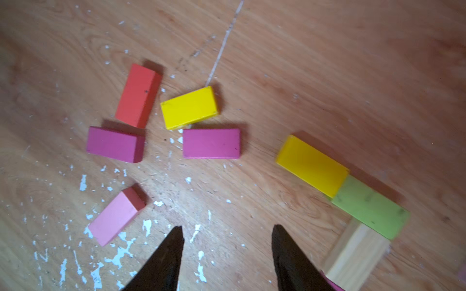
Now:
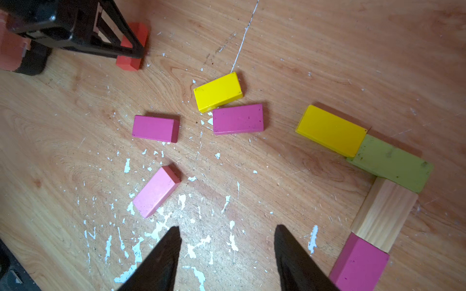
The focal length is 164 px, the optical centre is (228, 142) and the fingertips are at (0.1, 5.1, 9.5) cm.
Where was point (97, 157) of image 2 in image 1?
[46, 170]
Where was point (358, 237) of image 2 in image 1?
[328, 279]
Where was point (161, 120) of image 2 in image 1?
[122, 136]
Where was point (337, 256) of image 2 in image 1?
out of view
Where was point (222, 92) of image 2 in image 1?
[195, 109]
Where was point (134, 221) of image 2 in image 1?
[92, 245]
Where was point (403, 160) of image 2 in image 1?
[380, 206]
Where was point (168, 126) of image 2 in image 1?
[130, 144]
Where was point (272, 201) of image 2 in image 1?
[244, 233]
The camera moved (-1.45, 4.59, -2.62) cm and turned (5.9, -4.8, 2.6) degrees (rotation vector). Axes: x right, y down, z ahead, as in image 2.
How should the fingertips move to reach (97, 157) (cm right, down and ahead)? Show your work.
Same point in image 1: (46, 170)
Lens distortion: small
Without the rotation = (46, 170) rotated by (-5.9, 4.8, -2.6) degrees = (72, 192)
Shift in y = 192 - 157 = 35 px
Pixels from centre = 192 - 142 = 50 px
Depth = (focal length * move down - pixels from centre * move ahead) / shift = (164 * 4.59 - 50 * (-2.62)) / 35 = (752.76 - (-131)) / 35 = 883.76 / 35 = 25.3 cm
Right of the camera ≈ -20.3 cm
Down from the camera ≈ 2.1 cm
Offset = (right, down, depth) - fingertips = (-20.3, 2.1, 25.3) - (0.1, 5.1, 9.5) = (-20.4, -3.0, 15.8) cm
Would closing now pinch that exact spot? no
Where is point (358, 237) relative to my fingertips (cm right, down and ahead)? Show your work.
Same point in image 1: (328, 279)
Lens distortion: small
Without the rotation = (328, 279) rotated by (-5.9, 4.8, -2.6) degrees = (368, 315)
Shift in y = 315 - 237 = 78 px
Pixels from centre = 315 - 142 = 173 px
Depth = (focal length * move down - pixels from centre * move ahead) / shift = (164 * 4.59 - 173 * (-2.62)) / 78 = (752.76 - (-453.26)) / 78 = 1206.02 / 78 = 15.5 cm
Right of the camera ≈ 12.4 cm
Down from the camera ≈ 8.4 cm
Offset = (right, down, depth) - fingertips = (12.4, 8.4, 15.5) - (0.1, 5.1, 9.5) = (12.3, 3.3, 6.0) cm
Would closing now pinch that exact spot? no
